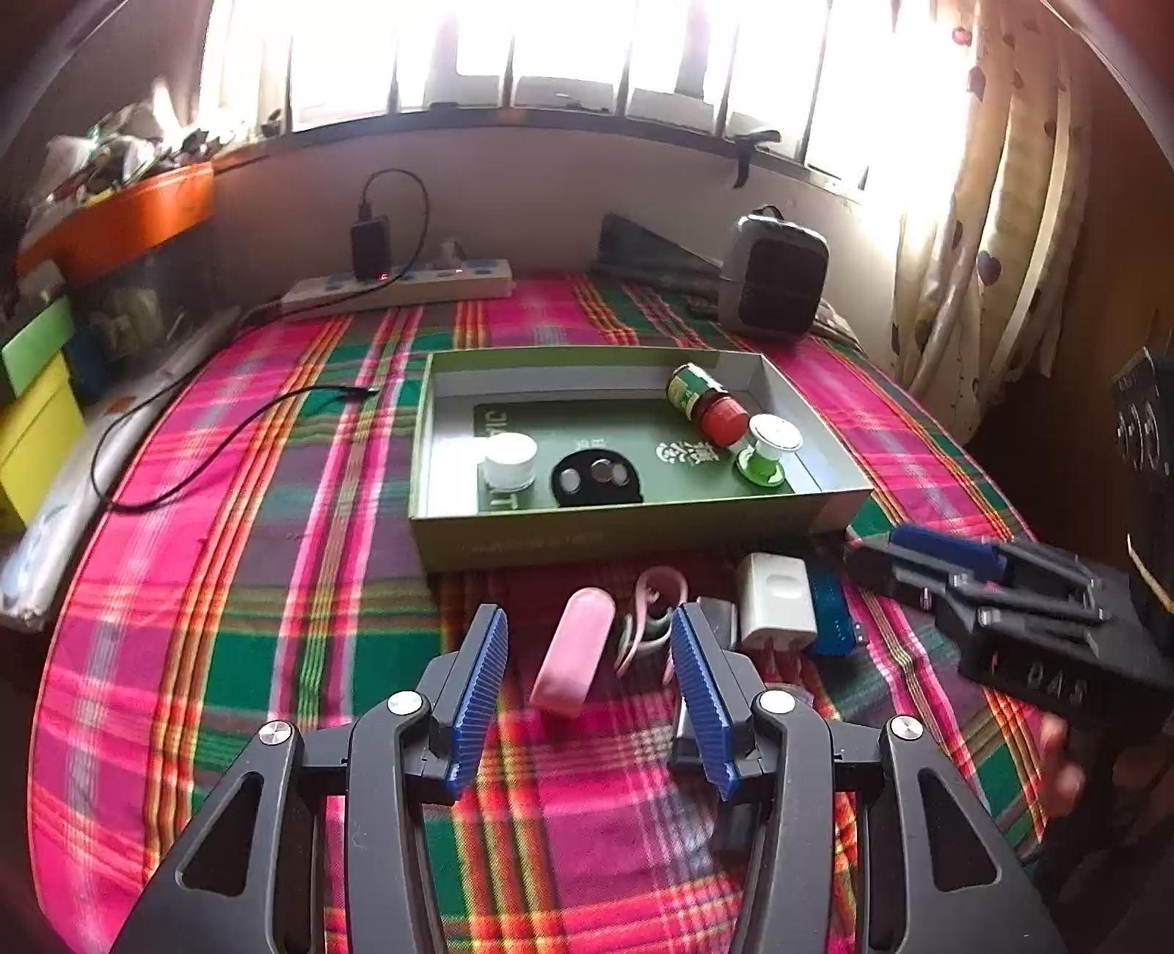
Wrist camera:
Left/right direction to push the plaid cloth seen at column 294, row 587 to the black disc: right.
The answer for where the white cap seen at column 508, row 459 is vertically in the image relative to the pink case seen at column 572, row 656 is up.
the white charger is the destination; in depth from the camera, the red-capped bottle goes closer
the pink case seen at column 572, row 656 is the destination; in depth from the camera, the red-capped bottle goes closer
